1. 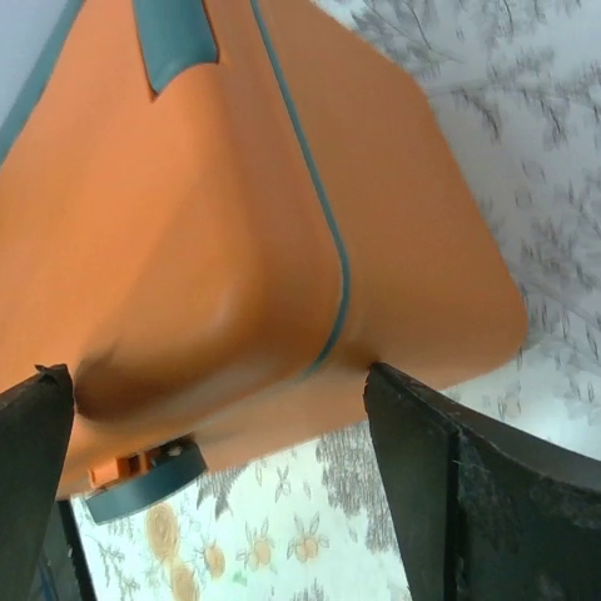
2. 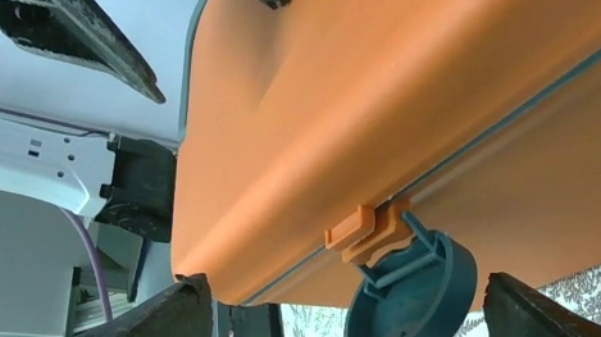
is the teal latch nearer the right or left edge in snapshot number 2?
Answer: right
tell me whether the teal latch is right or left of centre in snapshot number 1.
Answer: left
